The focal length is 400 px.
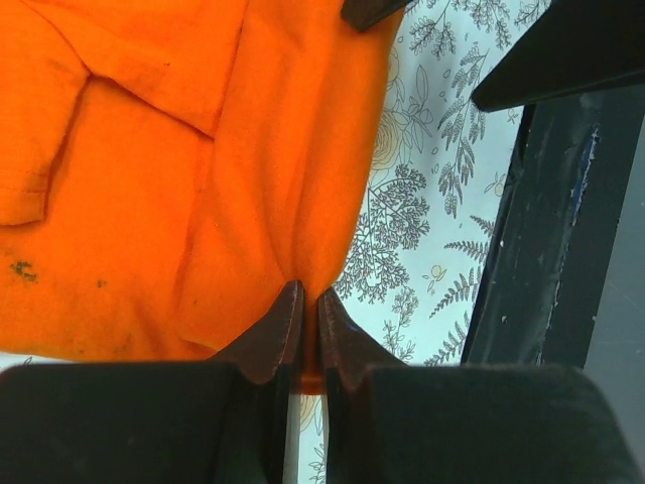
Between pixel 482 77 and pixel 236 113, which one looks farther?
pixel 482 77

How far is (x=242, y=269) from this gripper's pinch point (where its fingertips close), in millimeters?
28

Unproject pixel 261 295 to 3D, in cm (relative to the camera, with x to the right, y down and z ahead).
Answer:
(-2.0, 1.9, 14.8)

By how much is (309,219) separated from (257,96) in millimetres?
58

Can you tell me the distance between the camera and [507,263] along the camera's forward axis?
26.8 cm

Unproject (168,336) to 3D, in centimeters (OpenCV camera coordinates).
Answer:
(-6.1, 3.8, 16.4)

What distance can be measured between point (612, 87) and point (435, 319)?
0.144 meters

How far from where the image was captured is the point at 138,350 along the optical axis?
0.525 ft

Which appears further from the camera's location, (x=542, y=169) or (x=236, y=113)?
(x=542, y=169)

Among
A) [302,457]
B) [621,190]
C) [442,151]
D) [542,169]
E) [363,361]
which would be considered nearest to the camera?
[363,361]

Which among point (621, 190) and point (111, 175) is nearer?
point (111, 175)

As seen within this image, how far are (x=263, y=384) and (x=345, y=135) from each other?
0.103 metres

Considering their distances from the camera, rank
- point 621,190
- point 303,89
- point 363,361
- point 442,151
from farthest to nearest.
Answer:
point 621,190 → point 442,151 → point 303,89 → point 363,361

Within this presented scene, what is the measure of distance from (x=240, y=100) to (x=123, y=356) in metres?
0.114

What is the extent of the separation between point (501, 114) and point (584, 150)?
0.298ft

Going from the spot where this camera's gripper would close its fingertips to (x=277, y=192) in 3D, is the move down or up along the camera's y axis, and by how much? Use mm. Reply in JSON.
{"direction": "up", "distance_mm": 38}

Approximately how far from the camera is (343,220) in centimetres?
13.7

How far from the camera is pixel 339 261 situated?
0.138 meters

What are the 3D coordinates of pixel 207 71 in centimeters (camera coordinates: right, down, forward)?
(-4.5, -7.4, 16.6)

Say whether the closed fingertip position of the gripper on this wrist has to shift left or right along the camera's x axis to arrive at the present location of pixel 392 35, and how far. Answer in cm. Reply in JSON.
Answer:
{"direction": "right", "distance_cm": 3.0}

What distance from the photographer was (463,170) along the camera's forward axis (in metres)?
0.244

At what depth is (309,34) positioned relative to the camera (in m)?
0.148

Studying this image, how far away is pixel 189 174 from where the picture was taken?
168 millimetres

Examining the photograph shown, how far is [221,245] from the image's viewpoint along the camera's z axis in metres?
0.156

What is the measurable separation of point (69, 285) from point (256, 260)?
0.074 m

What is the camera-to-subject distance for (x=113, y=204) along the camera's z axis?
0.157m

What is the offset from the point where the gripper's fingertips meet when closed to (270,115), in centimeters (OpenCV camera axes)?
(-1.6, -6.8, 0.3)
